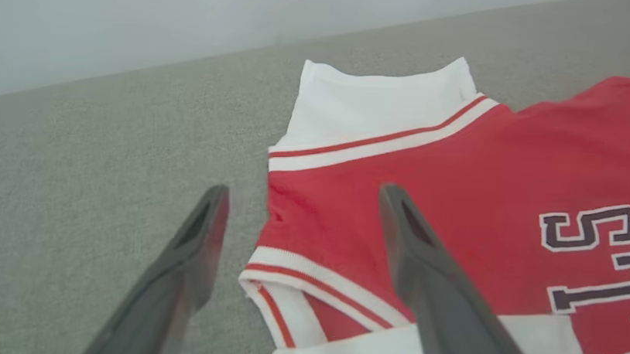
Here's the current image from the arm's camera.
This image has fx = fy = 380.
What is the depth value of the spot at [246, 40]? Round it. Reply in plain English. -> About 20 inches from the camera.
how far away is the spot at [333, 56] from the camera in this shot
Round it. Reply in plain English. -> Maybe 14 inches.
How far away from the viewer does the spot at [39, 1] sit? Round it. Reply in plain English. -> About 16 inches.
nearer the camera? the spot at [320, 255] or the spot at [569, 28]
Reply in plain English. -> Going with the spot at [320, 255].
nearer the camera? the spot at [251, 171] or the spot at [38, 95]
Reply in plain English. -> Should be the spot at [251, 171].
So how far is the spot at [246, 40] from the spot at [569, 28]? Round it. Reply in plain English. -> Estimated: 15 inches.
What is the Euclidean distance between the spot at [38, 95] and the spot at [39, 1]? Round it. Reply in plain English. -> I'd say 7 inches.
